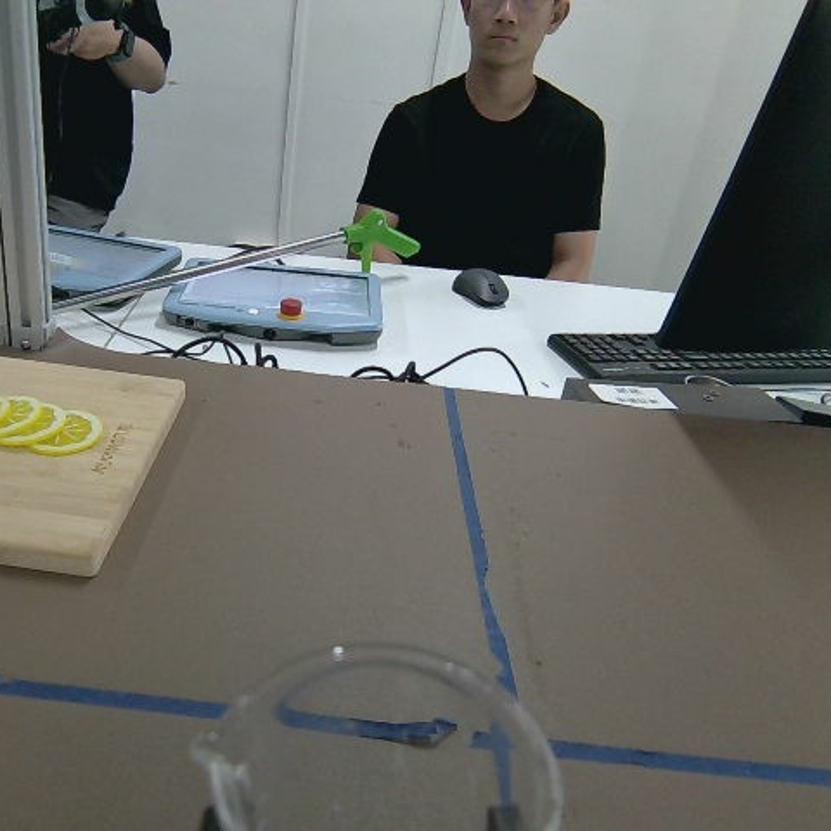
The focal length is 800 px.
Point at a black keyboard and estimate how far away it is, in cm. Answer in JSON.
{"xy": [599, 355], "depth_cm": 106.9}
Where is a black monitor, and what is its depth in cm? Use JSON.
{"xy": [766, 286], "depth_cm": 76.6}
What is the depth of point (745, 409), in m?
0.84
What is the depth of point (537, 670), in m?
0.45
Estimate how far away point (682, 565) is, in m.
0.54
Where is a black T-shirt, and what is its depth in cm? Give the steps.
Location: (480, 189)
Edges: (370, 166), (601, 183)
Size in the image = √((601 - 370)² + (183 - 166)²) = 232 px
Physical size ≈ 46.4 cm
Distance from the camera = focal length × physical size / size in the image = 800 × 46.4 / 232 = 160.0 cm
